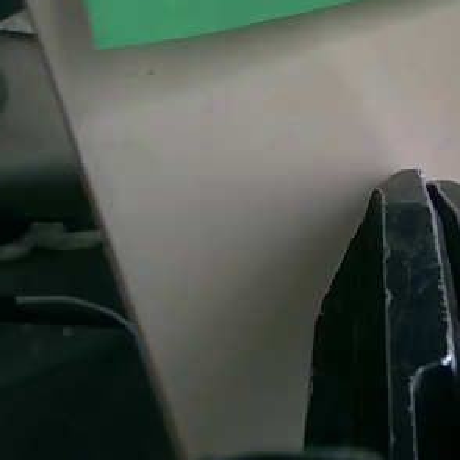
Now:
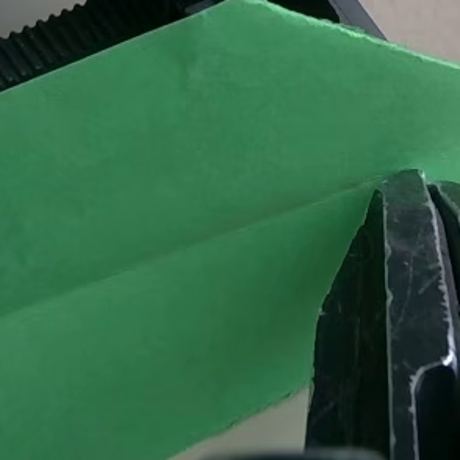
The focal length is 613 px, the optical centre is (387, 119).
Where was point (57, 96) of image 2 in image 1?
moved
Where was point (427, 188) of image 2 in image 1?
on the gripper
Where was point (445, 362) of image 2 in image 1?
on the gripper
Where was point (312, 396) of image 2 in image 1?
on the gripper
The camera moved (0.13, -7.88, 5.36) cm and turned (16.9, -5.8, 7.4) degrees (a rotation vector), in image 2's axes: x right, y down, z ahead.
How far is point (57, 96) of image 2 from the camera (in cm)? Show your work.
Same point in image 1: it moved, so can't triangulate
Depth ~ 7.8 cm
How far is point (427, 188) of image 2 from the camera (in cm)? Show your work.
Same point in image 1: it moves with the camera, so can't triangulate
Depth ~ 9.7 cm
